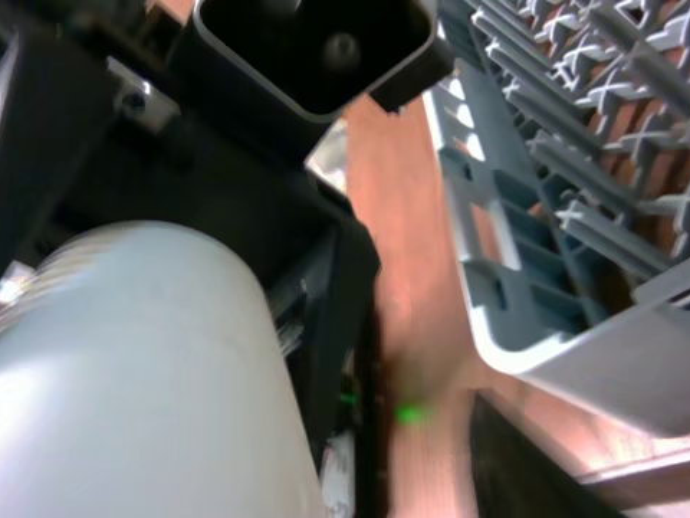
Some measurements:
Prompt: Does the spot at pixel (567, 150) or the spot at pixel (420, 25) sit farther from the camera? Use a full sentence.
Response: Of the spot at pixel (567, 150) and the spot at pixel (420, 25), the camera is farther from the spot at pixel (567, 150).

Prompt: What distance is the spot at pixel (454, 410) from the camera at, in millimeters? Use a full sentence.
Response: Measured from the camera, the spot at pixel (454, 410) is 343 millimeters away.

Prompt: Depth reading at the spot at pixel (634, 220), in millimeters? Use a full sentence.
Response: From the viewpoint of this photo, the spot at pixel (634, 220) is 259 millimeters away.

Prompt: What is the distance between the camera and the spot at pixel (390, 387), in millimeters? Use a full sentence.
Response: The spot at pixel (390, 387) is at a depth of 422 millimeters.

Prompt: distance from camera to the spot at pixel (347, 131), in millimeters? Use a full sentence.
Response: The spot at pixel (347, 131) appears at a camera distance of 771 millimeters.

Prompt: Is distance camera to the spot at pixel (502, 98) smaller than 800 millimeters?
Response: yes

Prompt: Determine the distance from the spot at pixel (390, 387) to the spot at pixel (454, 410). Report lengths in millimeters. Use a full sentence.
Response: A straight line from the spot at pixel (390, 387) to the spot at pixel (454, 410) would be 88 millimeters long.

